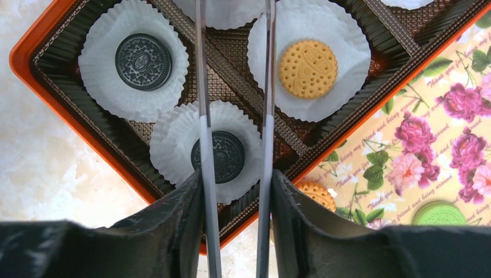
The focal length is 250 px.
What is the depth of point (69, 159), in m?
0.237
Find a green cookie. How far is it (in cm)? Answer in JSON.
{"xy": [438, 215], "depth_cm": 21.7}
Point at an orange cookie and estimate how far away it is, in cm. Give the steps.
Position in the image: (308, 69)
Edges: (308, 39), (308, 98)
Apparent span = 98 - 39 = 59 px
Physical span ~ 4.8 cm
Depth = focal length * physical span / apparent span = 250 * 4.8 / 59 = 20.3 cm
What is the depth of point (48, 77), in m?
0.183
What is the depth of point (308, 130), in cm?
21.3
